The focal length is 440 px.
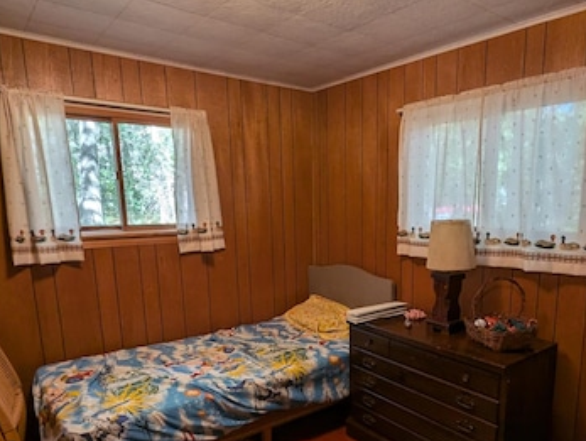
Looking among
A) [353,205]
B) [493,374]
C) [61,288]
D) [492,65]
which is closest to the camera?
[493,374]

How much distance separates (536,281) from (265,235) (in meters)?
2.10

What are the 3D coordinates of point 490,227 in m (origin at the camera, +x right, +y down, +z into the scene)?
(1.12, 0.04, 2.37)

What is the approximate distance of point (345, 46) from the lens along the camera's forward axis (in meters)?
2.83

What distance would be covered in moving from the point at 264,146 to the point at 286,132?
0.23 m

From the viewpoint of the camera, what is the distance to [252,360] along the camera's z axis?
8.89 feet

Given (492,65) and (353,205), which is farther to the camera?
(353,205)

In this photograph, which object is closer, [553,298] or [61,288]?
[553,298]

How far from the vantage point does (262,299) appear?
3.64 m

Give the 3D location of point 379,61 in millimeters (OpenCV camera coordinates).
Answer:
(610, -1039, 3107)

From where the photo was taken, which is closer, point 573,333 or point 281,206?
point 573,333

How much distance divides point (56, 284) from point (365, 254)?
2.02 metres

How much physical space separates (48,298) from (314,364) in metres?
1.65

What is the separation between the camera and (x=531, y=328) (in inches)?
77.0

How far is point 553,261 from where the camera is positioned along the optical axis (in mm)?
2069

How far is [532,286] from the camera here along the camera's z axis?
7.24ft

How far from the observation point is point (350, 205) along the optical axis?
3.49m

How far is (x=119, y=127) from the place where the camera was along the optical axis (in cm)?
321

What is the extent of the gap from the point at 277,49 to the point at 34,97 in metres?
1.39

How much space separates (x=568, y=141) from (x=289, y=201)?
2.18 metres

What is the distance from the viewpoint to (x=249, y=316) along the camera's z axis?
3.58 meters

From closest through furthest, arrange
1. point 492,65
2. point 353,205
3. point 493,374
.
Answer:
point 493,374
point 492,65
point 353,205

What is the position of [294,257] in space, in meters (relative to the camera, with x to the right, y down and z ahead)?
(0.04, 0.34, 3.78)
